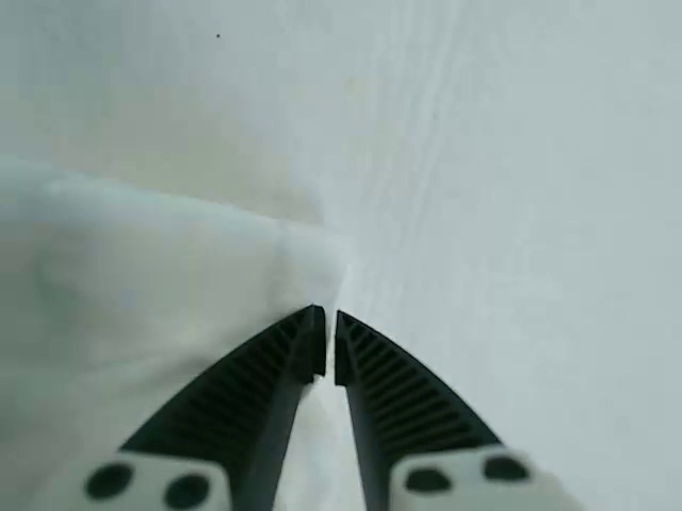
depth of the point at (506,248) ... 16.0 centimetres.
the point at (65,55) to the point at (205,414) dist ... 11.7 centimetres.
farther from camera (the point at (205,414) vs the point at (388,217)) ... The point at (388,217).
